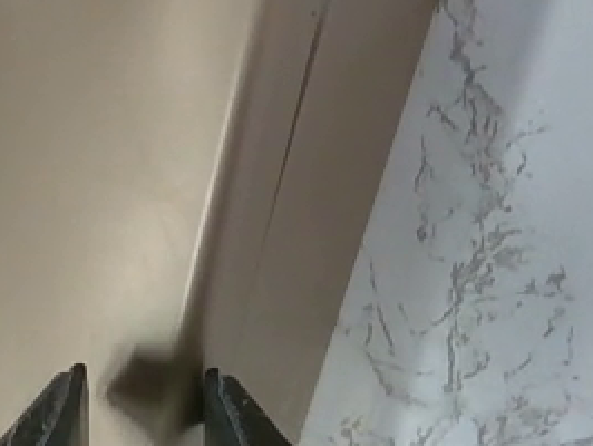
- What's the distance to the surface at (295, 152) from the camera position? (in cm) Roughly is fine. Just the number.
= 15
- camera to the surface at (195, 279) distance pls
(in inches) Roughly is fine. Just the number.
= 5
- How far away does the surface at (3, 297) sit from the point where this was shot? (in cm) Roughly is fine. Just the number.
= 16
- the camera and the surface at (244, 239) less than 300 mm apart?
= Yes.
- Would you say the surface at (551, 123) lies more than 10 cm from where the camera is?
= Yes.
